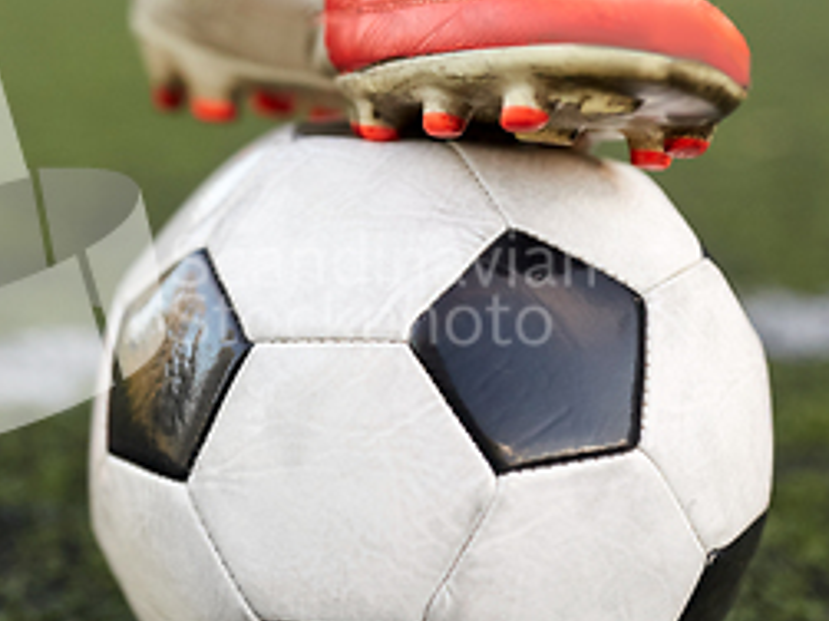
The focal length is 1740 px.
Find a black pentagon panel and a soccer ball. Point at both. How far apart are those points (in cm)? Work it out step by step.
Black pentagon panel: at (536, 355), depth ~ 54.5 cm
Soccer ball: at (427, 444), depth ~ 53.7 cm
Gap in the image plane ~ 4.4 cm
Depth gap = 54.5 - 53.7 = 0.8 cm
Straight-line distance = sqrt(gap in the image plane**2 + depth gap**2) = sqrt(4.4**2 + 0.8**2) = 4.5 cm
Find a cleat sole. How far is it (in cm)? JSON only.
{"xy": [477, 90], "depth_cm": 54.6}
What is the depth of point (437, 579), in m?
0.54
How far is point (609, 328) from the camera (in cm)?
55.5
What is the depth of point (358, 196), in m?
0.58
